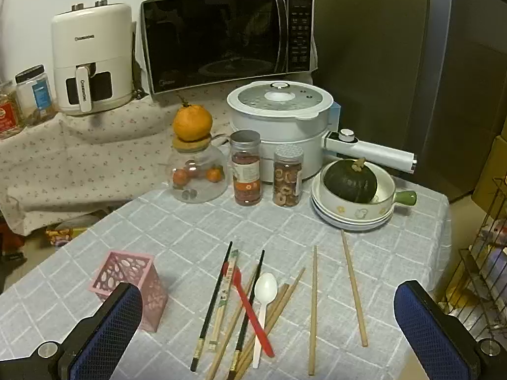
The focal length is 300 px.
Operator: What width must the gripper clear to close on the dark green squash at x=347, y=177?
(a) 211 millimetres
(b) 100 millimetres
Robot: (b) 100 millimetres
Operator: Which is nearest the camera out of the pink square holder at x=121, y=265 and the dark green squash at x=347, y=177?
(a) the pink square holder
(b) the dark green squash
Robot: (a) the pink square holder
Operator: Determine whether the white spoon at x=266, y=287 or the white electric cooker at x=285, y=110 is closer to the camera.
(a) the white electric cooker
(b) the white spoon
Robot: (b) the white spoon
